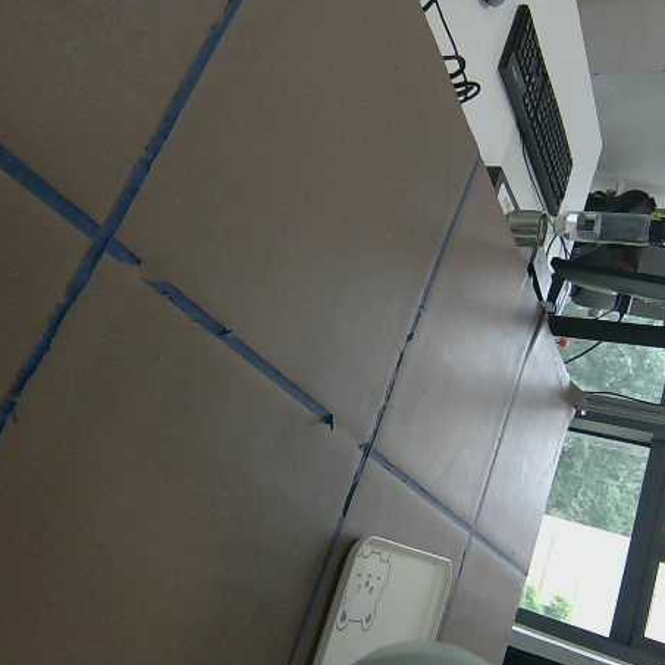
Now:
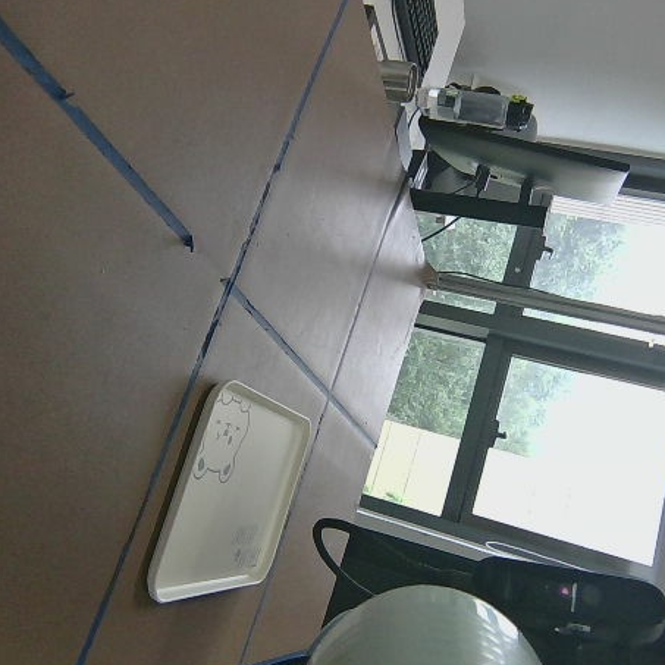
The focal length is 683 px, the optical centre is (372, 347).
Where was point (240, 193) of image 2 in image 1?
[375, 367]
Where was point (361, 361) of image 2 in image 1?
[505, 493]
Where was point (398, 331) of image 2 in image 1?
[544, 455]
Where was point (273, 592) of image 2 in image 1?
out of view
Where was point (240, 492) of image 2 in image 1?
[382, 638]
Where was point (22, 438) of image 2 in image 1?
[187, 613]
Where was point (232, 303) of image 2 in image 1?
[371, 464]
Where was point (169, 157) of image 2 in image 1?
[311, 355]
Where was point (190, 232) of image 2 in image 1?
[330, 412]
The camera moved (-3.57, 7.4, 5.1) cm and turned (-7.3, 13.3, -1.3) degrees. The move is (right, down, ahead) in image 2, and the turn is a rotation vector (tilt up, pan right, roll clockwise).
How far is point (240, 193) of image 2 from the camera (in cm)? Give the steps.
In image 1: (375, 367)
Lens distortion: small
With the camera's turn undone = (375, 367) rotated by (7.3, -13.3, 1.3) degrees = (214, 277)
Shift in y = 277 - 193 = 84 px
Pixels from centre = 277 - 347 = -70 px
Depth = (focal length * move down - pixels from centre * move ahead) / shift = (683 * 7.4 - (-70) * 5.1) / 84 = (5054.2 - (-357)) / 84 = 5411.2 / 84 = 64.4 cm
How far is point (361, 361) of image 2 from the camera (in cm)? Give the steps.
In image 1: (505, 493)
Lens distortion: small
With the camera's turn undone = (505, 493) rotated by (7.3, -13.3, 1.3) degrees = (341, 403)
Shift in y = 403 - 361 = 42 px
Pixels from centre = 403 - 347 = 56 px
Depth = (focal length * move down - pixels from centre * move ahead) / shift = (683 * 7.4 - 56 * 5.1) / 42 = (5054.2 - 285.6) / 42 = 4768.6 / 42 = 113.5 cm
